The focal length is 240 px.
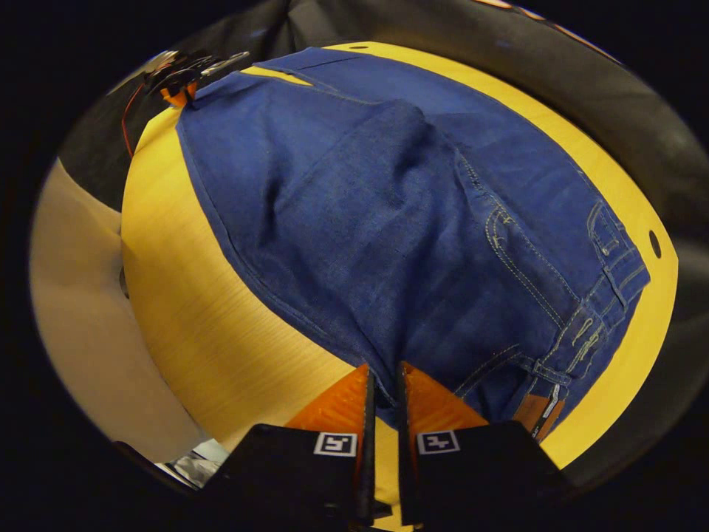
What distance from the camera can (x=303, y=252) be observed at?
0.162m

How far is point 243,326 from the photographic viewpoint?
0.161 metres

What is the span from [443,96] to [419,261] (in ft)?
0.770

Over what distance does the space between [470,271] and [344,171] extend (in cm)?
12.3

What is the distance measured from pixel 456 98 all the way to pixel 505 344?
29.6 centimetres

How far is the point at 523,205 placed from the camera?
150 millimetres

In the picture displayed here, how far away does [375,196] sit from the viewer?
0.526 ft

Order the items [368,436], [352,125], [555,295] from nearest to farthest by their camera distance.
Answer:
[368,436] < [555,295] < [352,125]

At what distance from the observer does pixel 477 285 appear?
0.145 meters

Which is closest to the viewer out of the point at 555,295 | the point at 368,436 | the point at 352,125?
the point at 368,436

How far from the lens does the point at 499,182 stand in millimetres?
156

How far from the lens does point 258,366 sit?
15.5 cm

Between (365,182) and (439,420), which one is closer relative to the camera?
(439,420)

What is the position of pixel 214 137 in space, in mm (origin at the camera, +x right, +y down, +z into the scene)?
(-176, -175, 207)

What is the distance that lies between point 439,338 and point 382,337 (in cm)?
3.8

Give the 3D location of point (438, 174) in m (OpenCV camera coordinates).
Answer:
(0.062, -0.081, 0.162)

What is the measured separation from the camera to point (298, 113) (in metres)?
0.194

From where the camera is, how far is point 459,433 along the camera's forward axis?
0.197 ft

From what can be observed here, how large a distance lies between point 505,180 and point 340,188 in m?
0.137

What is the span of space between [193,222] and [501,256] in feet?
0.863

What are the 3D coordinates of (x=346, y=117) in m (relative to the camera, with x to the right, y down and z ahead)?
(-0.013, -0.160, 0.184)

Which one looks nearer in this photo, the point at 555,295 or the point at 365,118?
the point at 555,295
